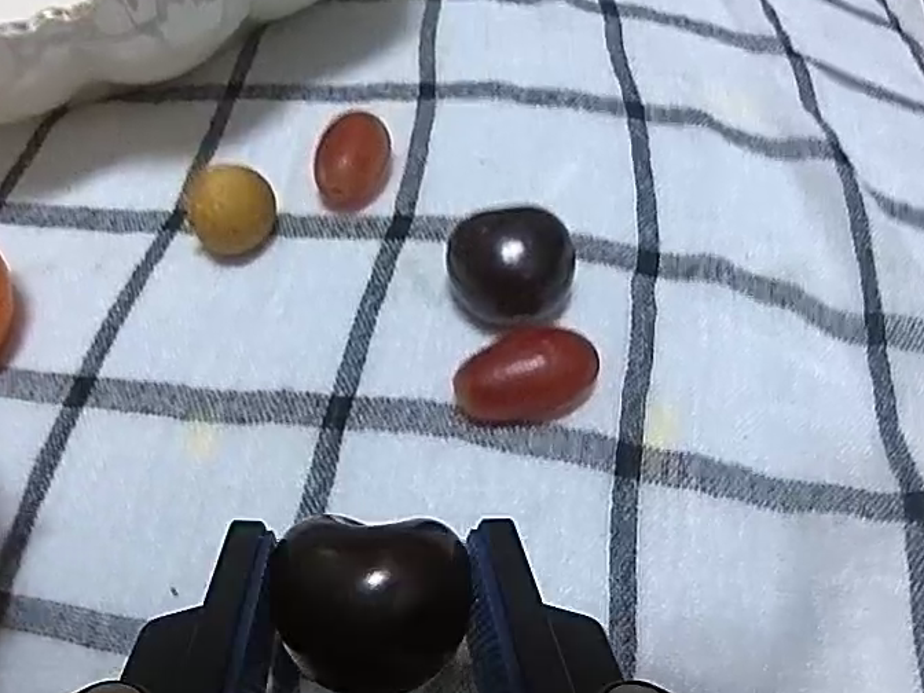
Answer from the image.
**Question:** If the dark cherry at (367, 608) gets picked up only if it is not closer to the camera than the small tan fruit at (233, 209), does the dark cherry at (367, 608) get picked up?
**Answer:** no

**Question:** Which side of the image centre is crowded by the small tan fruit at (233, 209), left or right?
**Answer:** left

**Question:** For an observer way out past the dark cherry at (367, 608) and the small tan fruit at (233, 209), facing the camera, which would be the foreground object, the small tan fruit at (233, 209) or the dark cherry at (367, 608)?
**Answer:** the small tan fruit

